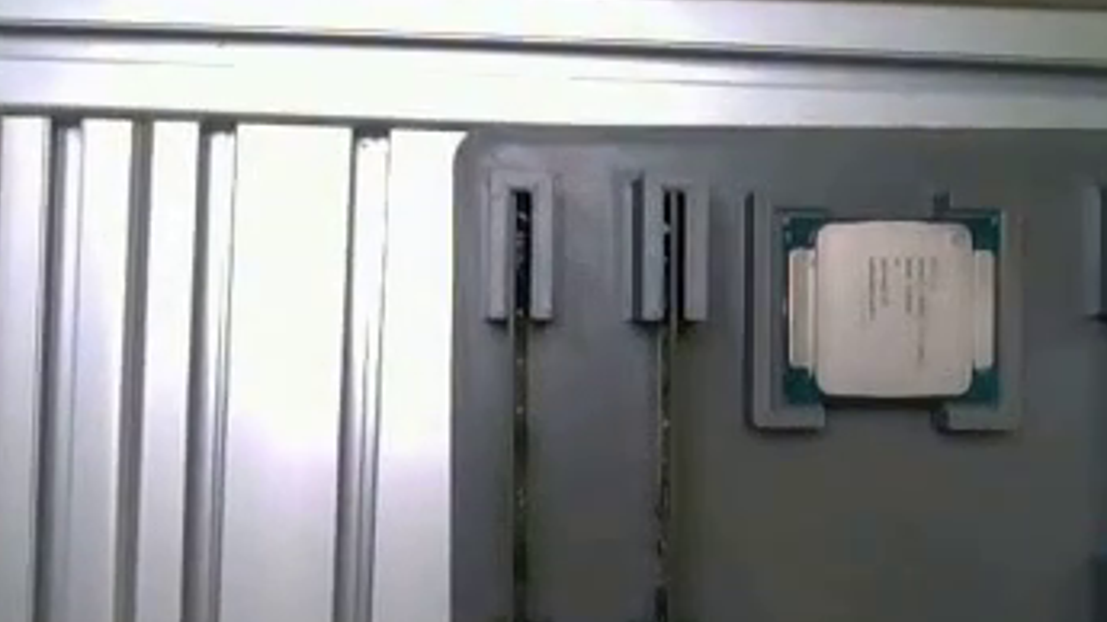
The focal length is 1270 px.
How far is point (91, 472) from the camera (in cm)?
32.0
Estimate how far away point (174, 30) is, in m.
0.32
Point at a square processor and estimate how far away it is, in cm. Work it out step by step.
Pixel: (890, 296)
Edge pixels: (787, 307), (996, 307)
Apparent size = 996 - 787 = 209 px
Physical size ~ 4.9 cm
Distance from the camera = focal length * physical size / apparent size = 1270 * 4.9 / 209 = 29.8 cm
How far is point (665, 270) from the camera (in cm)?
29.1
